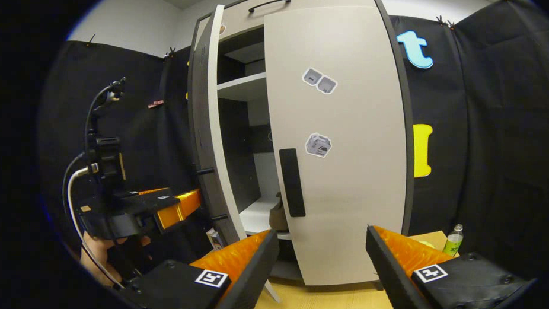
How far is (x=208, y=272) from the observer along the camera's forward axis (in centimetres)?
7.6

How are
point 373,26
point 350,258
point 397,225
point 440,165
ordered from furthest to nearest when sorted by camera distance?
point 440,165, point 350,258, point 397,225, point 373,26

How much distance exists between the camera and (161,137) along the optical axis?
1040mm

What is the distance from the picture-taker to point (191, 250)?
1.12 m

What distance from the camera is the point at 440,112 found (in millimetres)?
695

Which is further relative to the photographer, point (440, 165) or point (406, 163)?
point (440, 165)

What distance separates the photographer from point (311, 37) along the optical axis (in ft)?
1.00

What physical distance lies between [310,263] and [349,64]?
1.725 feet

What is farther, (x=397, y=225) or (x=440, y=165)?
(x=440, y=165)

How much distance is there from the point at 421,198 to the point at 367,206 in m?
0.80

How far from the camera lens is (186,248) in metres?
1.12

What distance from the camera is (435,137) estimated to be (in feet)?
2.40

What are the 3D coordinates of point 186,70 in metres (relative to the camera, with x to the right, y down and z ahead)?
(-0.568, -0.551, 0.971)

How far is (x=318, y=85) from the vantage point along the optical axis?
318mm

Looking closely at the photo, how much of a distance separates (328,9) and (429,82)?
81.5cm

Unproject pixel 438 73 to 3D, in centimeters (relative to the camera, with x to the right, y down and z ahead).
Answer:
(86.1, -50.9, 65.2)

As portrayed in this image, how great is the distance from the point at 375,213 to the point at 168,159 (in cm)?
113.1

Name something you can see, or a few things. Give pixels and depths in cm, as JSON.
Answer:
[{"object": "green bottle", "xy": [452, 240], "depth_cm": 38.1}, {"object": "brown shoe", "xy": [277, 217], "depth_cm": 47.8}]
